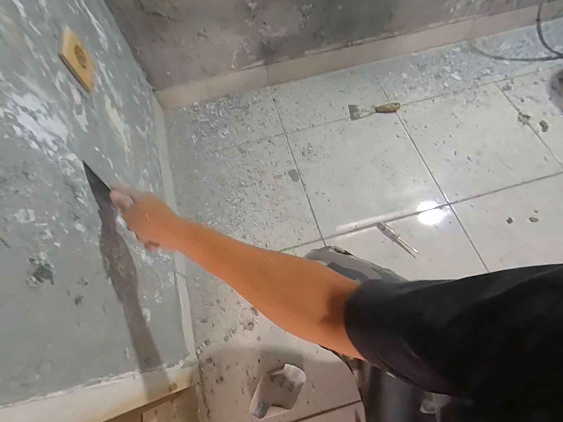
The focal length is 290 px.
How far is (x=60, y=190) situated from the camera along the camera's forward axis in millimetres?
380

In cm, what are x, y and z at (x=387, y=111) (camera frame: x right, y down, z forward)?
(37.0, -34.9, 101.0)

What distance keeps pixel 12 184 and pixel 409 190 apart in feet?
3.015

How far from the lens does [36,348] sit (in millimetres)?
283

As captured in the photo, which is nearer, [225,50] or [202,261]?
[202,261]

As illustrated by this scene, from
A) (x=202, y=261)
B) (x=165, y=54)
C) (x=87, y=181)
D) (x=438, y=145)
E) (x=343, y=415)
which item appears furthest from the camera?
(x=438, y=145)

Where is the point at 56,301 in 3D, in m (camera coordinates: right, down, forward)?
(-0.251, 0.101, 0.323)

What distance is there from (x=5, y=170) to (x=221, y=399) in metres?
0.653

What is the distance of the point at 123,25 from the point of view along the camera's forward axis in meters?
0.765

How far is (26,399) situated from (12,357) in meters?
0.040

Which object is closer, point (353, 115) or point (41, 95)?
point (41, 95)

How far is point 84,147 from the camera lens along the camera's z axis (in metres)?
0.468

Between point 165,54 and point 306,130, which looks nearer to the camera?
point 165,54

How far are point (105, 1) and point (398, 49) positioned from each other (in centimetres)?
94.4

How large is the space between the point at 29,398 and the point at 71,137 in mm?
343

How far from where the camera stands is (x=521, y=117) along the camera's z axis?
0.987 metres

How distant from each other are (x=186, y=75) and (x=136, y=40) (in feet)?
0.573

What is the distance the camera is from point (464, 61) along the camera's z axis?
1.093m

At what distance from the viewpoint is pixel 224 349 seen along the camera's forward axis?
29.26 inches

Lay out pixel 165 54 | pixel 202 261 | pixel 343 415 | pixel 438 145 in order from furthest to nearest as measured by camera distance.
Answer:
pixel 438 145
pixel 165 54
pixel 343 415
pixel 202 261

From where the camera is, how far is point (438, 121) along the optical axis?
3.249 feet

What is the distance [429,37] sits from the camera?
104.7 cm

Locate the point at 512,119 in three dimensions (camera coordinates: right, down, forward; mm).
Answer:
(792, -314, 992)
